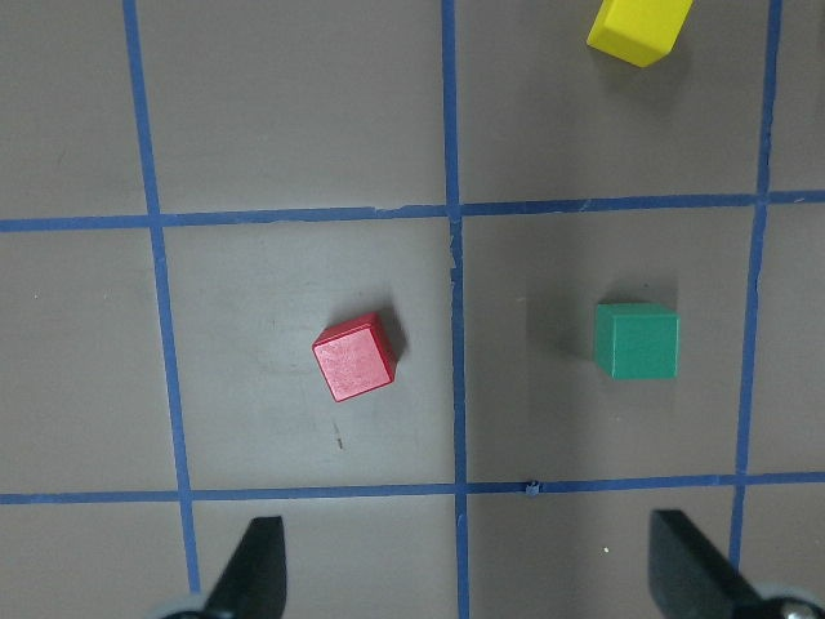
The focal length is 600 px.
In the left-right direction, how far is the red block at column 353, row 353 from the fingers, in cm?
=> 5.9 centimetres left.
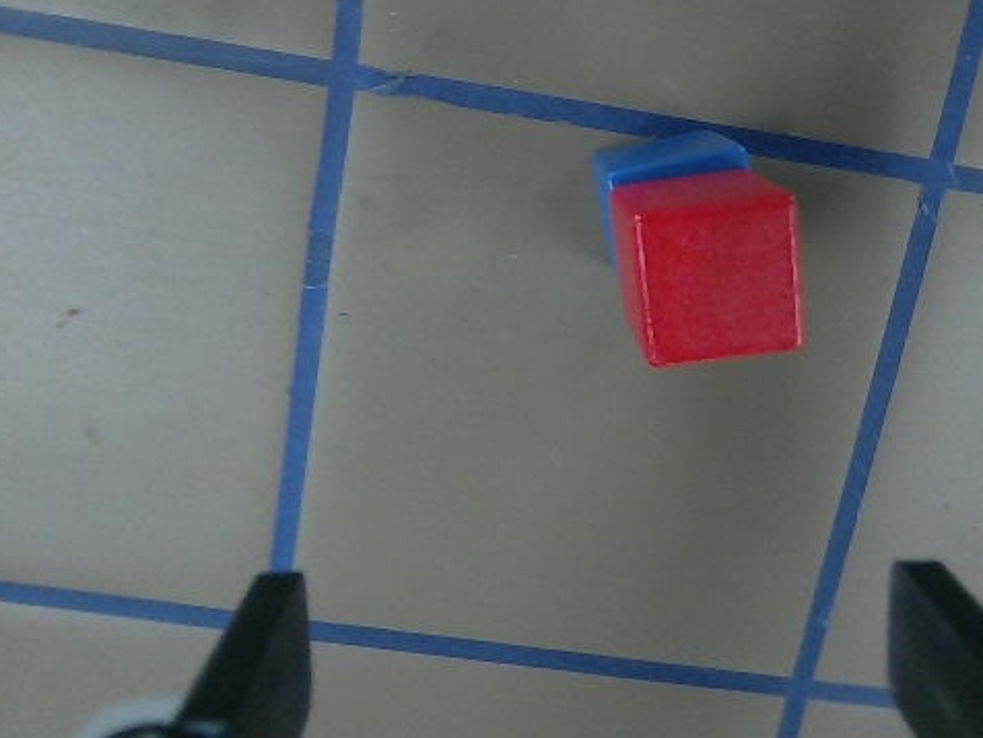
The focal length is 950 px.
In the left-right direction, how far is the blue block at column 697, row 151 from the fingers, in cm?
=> 4.9 centimetres right.
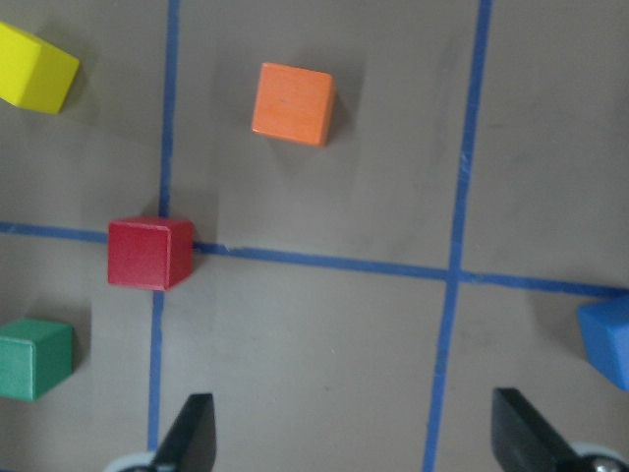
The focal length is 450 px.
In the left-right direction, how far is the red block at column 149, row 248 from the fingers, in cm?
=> 13.8 centimetres left.
